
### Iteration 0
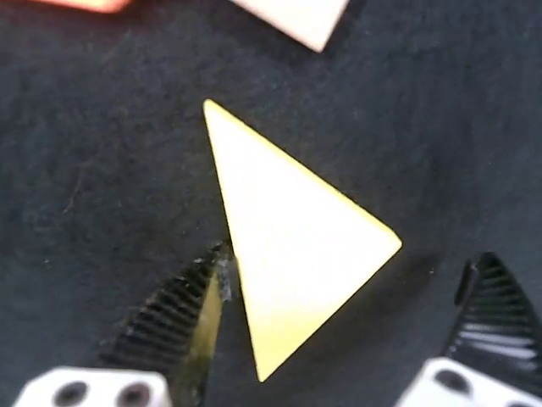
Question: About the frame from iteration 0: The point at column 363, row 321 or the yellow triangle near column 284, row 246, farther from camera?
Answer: The point at column 363, row 321.

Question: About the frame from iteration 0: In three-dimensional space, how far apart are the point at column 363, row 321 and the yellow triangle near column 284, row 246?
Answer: 5.8 cm.


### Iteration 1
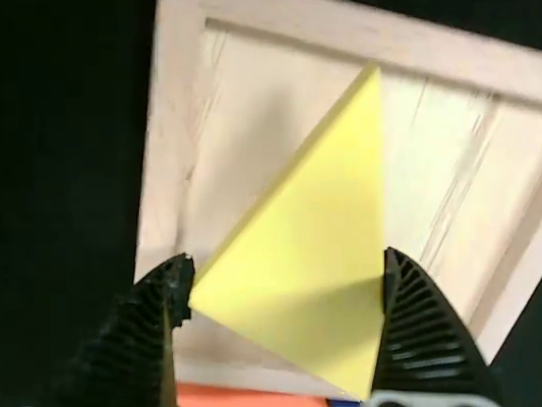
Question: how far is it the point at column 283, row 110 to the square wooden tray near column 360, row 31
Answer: 2.8 cm.

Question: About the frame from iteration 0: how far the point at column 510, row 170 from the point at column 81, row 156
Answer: 13.0 cm.

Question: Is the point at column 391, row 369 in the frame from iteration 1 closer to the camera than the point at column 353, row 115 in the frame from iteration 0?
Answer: Yes.

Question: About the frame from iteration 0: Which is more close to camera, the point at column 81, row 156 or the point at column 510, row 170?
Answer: The point at column 81, row 156.

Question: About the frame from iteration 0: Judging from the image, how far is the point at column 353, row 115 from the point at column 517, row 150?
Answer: 5.8 cm.

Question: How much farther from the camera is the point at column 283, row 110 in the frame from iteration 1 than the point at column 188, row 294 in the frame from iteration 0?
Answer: 2.5 cm.

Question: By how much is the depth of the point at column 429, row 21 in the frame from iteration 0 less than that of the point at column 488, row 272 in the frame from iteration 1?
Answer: 6.2 cm.

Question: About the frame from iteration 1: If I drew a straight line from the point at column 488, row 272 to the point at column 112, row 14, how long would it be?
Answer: 14.2 cm.

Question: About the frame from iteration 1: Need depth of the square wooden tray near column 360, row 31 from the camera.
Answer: 11.7 cm.

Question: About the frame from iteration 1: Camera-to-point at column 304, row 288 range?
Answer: 11.2 cm.

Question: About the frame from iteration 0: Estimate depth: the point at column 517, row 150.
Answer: 12.2 cm.

